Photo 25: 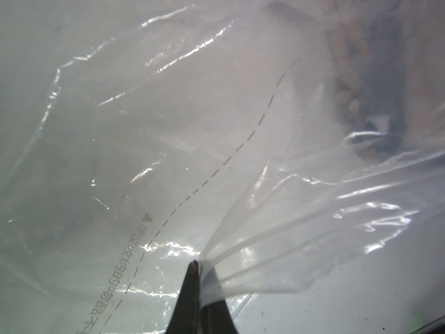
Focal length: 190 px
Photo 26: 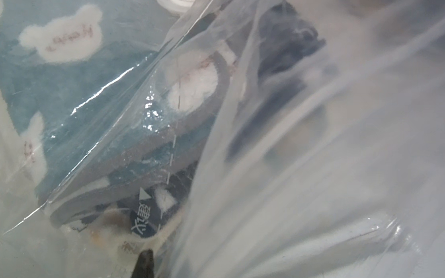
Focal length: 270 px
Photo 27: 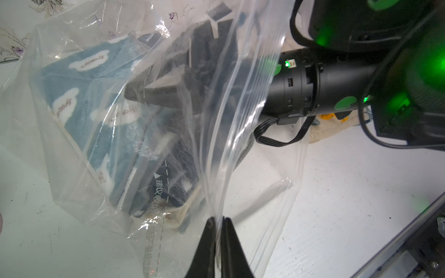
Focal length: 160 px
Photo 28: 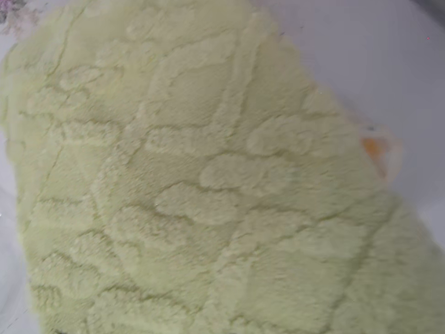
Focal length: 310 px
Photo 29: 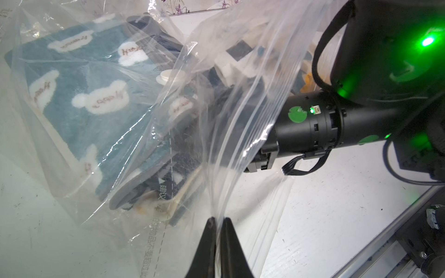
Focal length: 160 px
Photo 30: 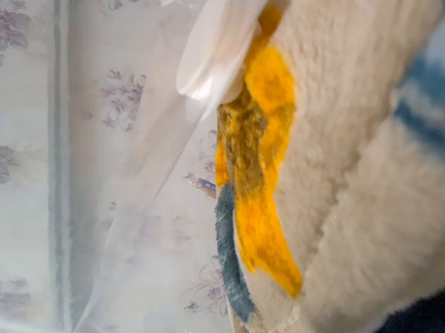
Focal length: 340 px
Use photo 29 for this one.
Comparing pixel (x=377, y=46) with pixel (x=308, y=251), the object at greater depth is pixel (x=308, y=251).
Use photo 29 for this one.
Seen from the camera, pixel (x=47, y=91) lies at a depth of 0.18 metres.
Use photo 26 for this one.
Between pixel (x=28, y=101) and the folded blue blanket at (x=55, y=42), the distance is 0.06 metres.
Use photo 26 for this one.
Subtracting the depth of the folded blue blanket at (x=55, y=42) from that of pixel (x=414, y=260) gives 0.09 metres.
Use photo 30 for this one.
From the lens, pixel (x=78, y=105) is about 0.71 metres away.
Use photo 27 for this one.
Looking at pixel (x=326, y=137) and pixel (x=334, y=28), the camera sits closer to pixel (x=334, y=28).
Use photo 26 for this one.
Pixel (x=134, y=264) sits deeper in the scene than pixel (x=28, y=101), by 0.04 metres.
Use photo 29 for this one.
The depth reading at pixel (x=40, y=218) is 0.23 metres.
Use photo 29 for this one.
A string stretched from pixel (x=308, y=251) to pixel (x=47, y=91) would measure 0.41 metres.
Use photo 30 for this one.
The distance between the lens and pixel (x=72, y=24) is 0.72 metres.
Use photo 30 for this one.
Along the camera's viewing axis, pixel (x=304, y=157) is 0.09 metres out.
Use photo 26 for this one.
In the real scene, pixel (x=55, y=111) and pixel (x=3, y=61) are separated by 0.08 metres, point to point.
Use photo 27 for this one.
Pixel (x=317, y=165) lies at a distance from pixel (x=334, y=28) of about 0.30 metres.
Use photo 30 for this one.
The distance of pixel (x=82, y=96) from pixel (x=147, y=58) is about 0.13 metres.
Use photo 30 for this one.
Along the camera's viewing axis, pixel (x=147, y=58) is 0.73 metres out.
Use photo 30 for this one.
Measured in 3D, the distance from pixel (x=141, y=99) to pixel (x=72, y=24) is 0.16 metres.
